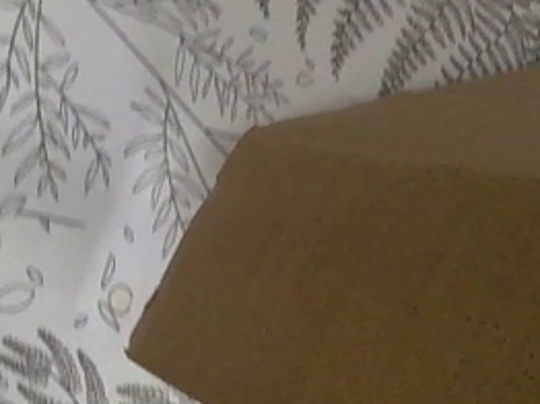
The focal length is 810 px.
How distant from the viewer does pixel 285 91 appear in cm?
20.0

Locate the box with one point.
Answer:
[510, 279]

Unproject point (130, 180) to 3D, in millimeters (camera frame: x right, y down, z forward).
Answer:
(-31, -5, 174)

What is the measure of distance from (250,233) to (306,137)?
27 mm

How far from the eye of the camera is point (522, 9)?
0.26m

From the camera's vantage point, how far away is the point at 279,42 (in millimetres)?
199

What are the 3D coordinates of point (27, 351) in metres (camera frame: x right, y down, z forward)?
(-0.049, 0.030, 0.158)

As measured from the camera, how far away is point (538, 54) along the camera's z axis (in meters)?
0.26

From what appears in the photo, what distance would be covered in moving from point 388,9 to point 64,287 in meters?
0.12

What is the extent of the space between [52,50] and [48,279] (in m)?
0.05

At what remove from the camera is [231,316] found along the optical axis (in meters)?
0.15

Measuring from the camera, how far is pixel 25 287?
15.9 cm

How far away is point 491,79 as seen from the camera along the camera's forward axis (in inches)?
9.32

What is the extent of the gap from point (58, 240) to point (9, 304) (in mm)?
16

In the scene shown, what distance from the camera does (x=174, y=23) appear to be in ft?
0.60
